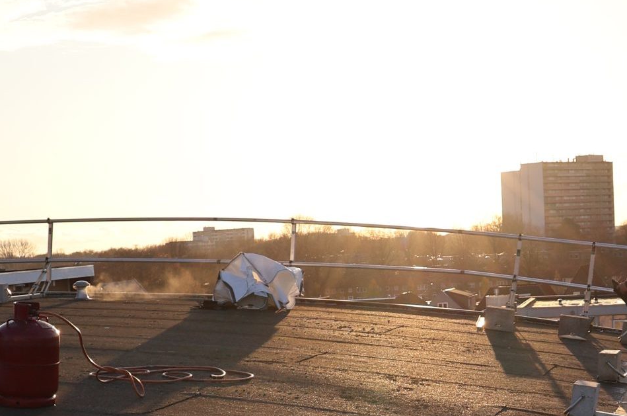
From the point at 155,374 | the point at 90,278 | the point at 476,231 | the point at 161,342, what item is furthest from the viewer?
the point at 90,278

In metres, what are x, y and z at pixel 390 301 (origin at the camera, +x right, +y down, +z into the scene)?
(1.44, 1.76, 18.31)

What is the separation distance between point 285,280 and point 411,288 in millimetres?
38346

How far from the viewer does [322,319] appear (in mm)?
13287

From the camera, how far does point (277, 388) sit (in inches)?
342

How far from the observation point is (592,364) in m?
10.5

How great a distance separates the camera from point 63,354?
10684 mm

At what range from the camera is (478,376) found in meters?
9.48

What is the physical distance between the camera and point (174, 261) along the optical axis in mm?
15332

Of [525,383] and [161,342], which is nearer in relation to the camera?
[525,383]

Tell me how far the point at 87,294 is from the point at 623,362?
873cm

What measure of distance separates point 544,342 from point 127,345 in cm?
502

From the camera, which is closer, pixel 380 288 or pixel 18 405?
pixel 18 405

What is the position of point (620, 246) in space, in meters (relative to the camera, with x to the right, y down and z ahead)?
(4.03, 0.50, 12.66)

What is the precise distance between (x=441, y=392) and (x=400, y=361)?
1.57 m

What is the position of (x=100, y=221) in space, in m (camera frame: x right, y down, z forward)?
(-3.50, 0.22, 16.30)

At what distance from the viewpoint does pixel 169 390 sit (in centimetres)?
867

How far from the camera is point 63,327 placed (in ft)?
41.6

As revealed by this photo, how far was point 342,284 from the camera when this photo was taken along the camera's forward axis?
48.7 m

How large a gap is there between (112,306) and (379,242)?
76.5 feet

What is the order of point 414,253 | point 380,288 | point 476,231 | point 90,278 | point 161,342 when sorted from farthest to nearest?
1. point 380,288
2. point 90,278
3. point 414,253
4. point 476,231
5. point 161,342

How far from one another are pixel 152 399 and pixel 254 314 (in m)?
5.40

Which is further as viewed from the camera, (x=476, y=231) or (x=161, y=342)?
(x=476, y=231)
